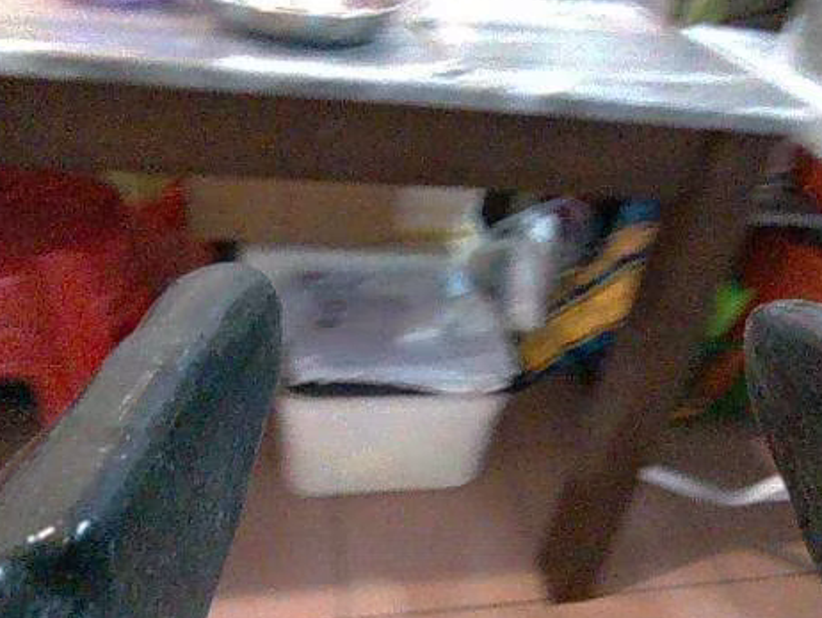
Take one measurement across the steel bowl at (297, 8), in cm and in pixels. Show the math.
Real size ≈ 13.1 cm
Edge pixels: (214, 7), (397, 11)
Size in the image = √((397 − 214)² + (11 − 7)²) = 183 px
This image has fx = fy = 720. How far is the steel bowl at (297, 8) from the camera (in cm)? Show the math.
Distance from the camera = focal length × real size ÷ size in the image = 720 × 13.1 ÷ 183 = 51.5 cm
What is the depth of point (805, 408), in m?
0.087
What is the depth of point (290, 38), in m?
0.515
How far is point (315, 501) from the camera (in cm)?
107.5
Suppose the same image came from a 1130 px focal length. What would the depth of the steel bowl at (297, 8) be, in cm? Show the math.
Distance from the camera = focal length × real size ÷ size in the image = 1130 × 13.1 ÷ 183 = 80.9 cm
